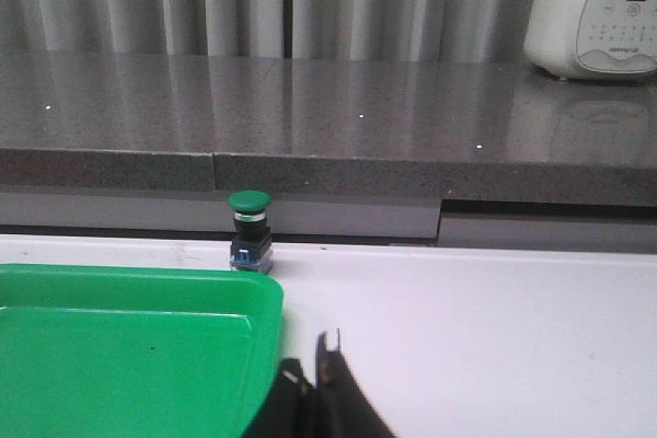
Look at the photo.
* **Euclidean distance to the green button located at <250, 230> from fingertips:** 359 millimetres
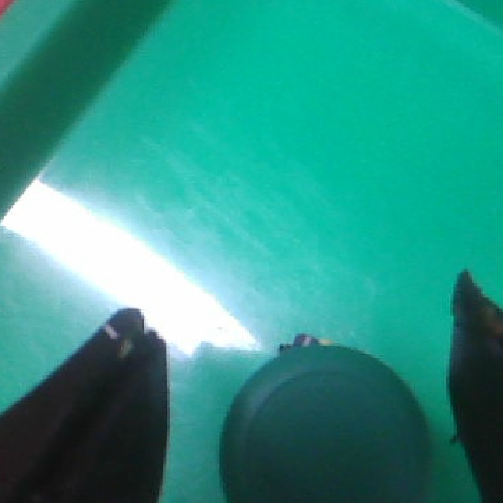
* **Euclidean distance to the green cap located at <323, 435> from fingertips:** 19 millimetres
